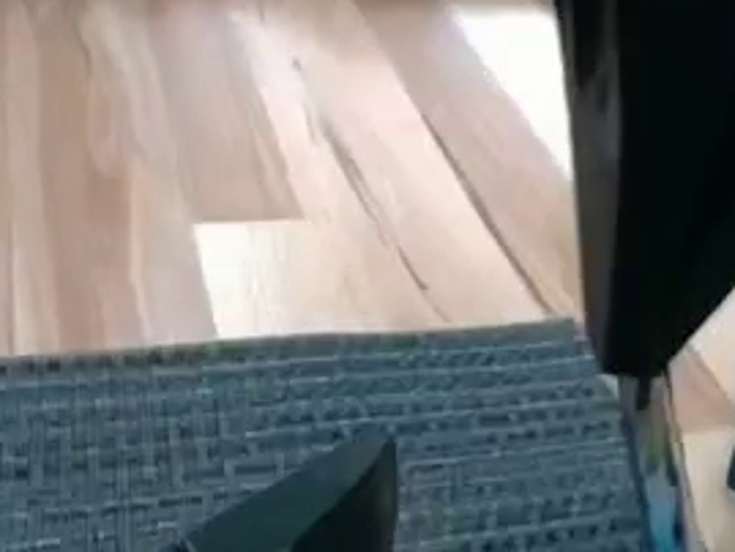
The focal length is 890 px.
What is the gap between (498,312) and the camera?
0.833ft

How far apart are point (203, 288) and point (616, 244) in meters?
0.16

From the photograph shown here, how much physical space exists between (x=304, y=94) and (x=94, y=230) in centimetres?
10.8

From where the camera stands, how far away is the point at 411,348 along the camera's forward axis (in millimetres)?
237

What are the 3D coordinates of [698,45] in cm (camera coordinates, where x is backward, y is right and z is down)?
(-9.3, 3.6, -2.5)

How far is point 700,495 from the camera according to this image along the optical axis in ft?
0.68

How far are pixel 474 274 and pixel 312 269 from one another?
0.05 meters

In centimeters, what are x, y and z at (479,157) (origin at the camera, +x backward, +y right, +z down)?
(-32.3, 4.1, -4.3)

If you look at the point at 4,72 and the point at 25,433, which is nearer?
the point at 25,433

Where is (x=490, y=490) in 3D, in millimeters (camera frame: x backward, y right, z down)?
(-202, 28, 50)

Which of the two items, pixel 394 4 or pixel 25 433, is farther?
pixel 394 4

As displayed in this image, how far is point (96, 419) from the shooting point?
0.684 feet

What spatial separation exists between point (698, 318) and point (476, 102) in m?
0.26

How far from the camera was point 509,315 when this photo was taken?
25.4 cm

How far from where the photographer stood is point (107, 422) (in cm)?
20.8

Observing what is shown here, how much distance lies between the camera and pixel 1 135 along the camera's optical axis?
0.29 metres

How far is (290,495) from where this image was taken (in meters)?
0.09

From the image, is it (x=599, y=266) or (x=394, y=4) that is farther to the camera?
(x=394, y=4)

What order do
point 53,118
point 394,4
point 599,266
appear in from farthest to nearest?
point 394,4, point 53,118, point 599,266

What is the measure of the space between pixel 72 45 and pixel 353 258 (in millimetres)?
144

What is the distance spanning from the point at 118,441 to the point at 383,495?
12.2 cm

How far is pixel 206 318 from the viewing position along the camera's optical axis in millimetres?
239

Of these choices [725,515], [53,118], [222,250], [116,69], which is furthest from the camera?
[116,69]
